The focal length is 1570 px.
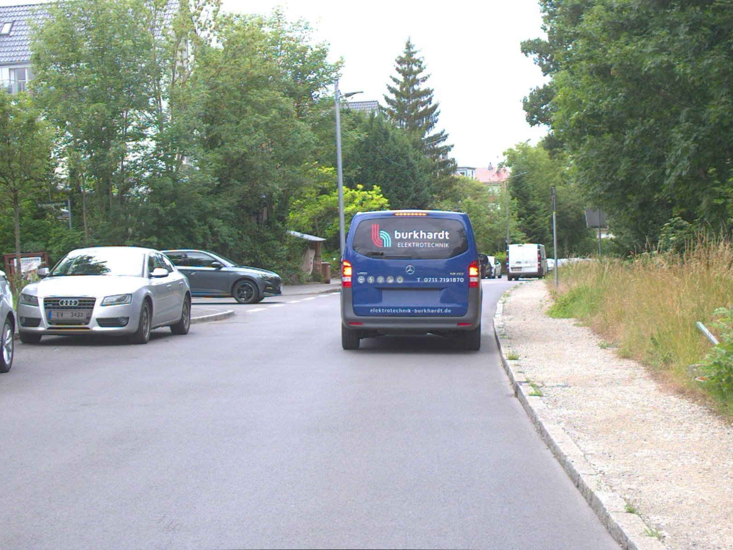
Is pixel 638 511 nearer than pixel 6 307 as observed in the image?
Yes

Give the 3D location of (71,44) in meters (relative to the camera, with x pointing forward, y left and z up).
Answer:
(49.76, 9.38, 7.27)

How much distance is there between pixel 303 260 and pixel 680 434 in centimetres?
5200

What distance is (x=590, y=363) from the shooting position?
58.2 ft

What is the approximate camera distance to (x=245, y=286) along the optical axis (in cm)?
4119

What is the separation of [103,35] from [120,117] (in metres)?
3.30

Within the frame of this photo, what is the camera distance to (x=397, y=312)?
20056 millimetres

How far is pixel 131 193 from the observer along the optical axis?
52106 mm

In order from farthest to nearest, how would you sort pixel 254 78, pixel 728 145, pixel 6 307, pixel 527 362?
pixel 254 78 > pixel 728 145 > pixel 527 362 > pixel 6 307

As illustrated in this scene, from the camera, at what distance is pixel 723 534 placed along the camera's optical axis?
7.87 meters

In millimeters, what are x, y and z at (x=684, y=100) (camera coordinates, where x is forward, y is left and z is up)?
(36030, -7261, 3958)

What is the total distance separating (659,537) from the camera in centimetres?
783

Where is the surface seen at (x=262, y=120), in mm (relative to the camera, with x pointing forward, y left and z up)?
(54273, 3586, 5303)

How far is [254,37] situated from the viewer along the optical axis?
5165 cm

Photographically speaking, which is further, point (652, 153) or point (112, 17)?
point (112, 17)

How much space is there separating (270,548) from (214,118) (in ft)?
159

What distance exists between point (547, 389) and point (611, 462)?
4428 millimetres

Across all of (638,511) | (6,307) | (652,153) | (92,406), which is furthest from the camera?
(652,153)

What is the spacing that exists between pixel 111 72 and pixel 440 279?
32.5m

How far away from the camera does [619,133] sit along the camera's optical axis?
38644mm

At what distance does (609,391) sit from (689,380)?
0.97 metres

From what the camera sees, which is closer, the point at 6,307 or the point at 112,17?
the point at 6,307

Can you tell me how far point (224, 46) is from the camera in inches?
2137
